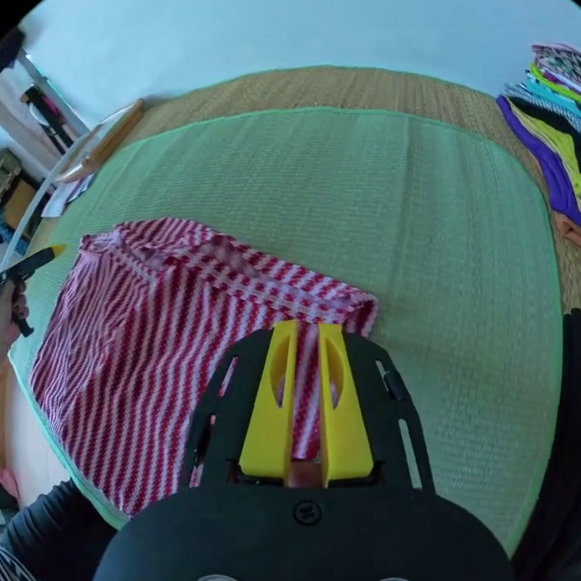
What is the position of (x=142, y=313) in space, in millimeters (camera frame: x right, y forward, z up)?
(-205, 290, -25)

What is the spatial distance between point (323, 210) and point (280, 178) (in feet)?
0.339

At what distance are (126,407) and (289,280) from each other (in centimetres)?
27.3

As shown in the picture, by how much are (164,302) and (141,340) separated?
6.0 cm

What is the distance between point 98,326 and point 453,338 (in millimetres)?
508

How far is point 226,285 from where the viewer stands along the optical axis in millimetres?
278

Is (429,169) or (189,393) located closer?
(189,393)

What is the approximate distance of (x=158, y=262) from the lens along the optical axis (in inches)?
12.65

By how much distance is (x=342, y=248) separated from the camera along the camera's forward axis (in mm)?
275

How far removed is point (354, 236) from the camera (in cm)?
27.8

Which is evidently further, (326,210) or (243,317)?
(326,210)

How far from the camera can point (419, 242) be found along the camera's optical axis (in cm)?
25.5

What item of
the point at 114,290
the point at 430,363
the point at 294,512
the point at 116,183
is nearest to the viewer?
the point at 294,512

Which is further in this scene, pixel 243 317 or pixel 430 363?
pixel 243 317

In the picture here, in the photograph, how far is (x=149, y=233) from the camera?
365mm

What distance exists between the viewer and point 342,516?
0.116ft

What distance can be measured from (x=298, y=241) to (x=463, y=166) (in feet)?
0.975

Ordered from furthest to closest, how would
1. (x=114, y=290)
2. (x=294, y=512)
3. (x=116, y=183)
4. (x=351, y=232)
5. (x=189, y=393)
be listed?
(x=116, y=183) > (x=114, y=290) > (x=351, y=232) > (x=189, y=393) > (x=294, y=512)

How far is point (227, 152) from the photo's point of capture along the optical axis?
42.4 cm

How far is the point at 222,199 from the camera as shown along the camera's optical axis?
0.369 meters

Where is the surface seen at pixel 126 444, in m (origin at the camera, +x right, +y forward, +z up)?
(-0.227, 0.227, -0.193)

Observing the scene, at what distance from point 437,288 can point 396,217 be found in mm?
104

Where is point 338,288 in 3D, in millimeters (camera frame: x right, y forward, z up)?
(51, 246, 3)
